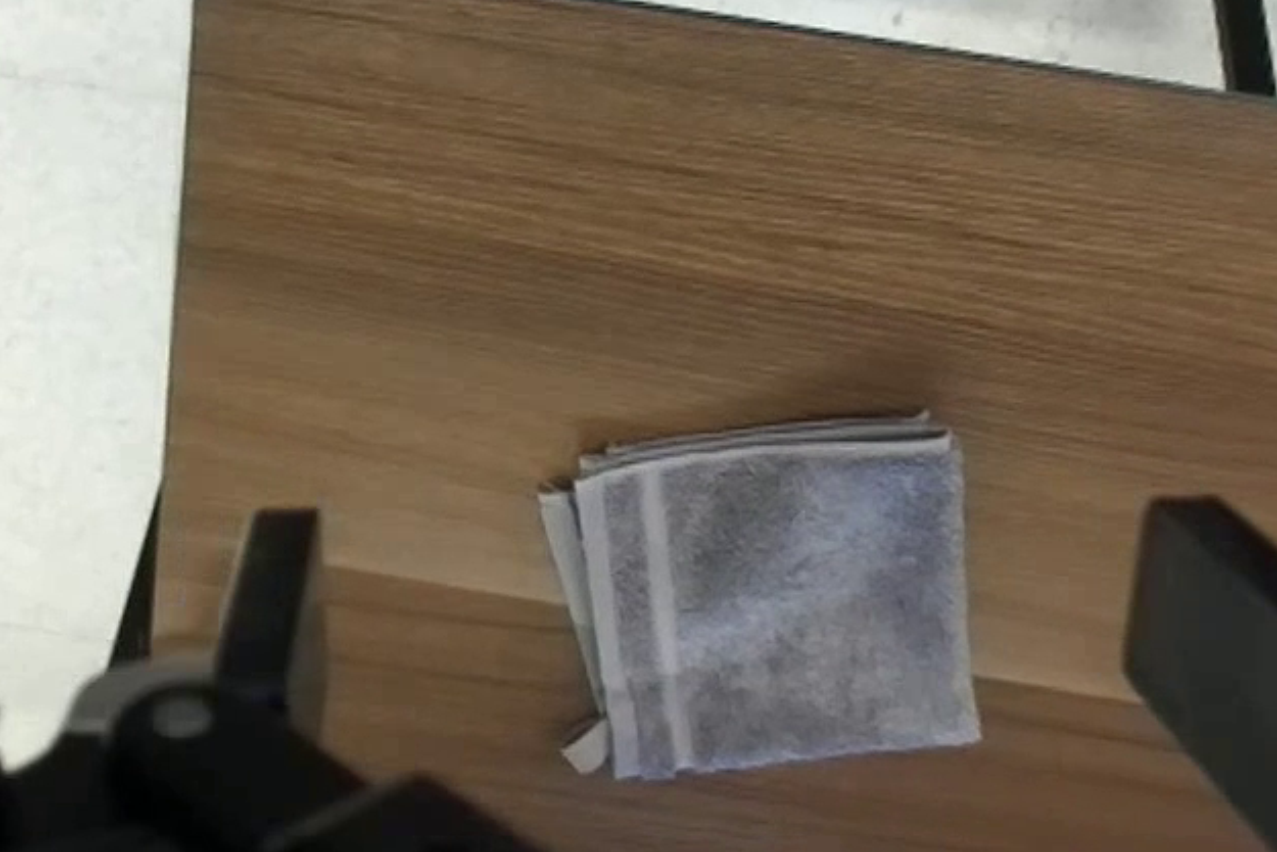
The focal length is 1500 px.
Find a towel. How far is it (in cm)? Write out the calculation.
Pixel: (757, 544)
Edge pixels: (572, 615), (961, 578)
Apparent size = √((961 − 572)² + (615 − 578)²) = 391 px
Physical size ≈ 18.2 cm
Depth = focal length × physical size ÷ apparent size = 1500 × 18.2 ÷ 391 = 69.8 cm
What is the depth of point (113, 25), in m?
1.405
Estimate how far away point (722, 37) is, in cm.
60.9
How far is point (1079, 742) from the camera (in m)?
0.741
